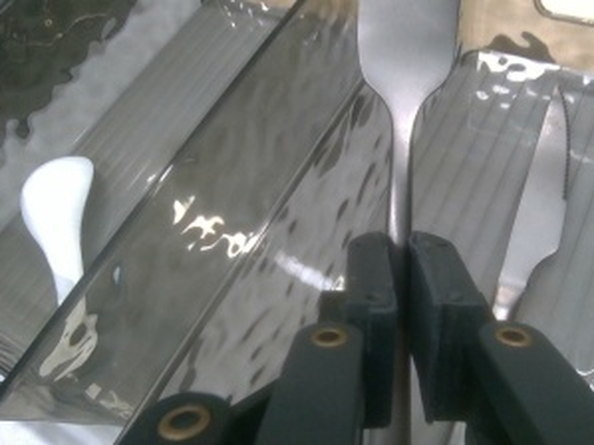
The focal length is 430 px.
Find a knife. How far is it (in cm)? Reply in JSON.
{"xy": [539, 217], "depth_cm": 19.8}
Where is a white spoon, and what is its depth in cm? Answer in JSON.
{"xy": [56, 187], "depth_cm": 22.9}
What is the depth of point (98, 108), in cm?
27.0
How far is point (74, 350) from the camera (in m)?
0.14
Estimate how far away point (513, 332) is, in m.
0.07
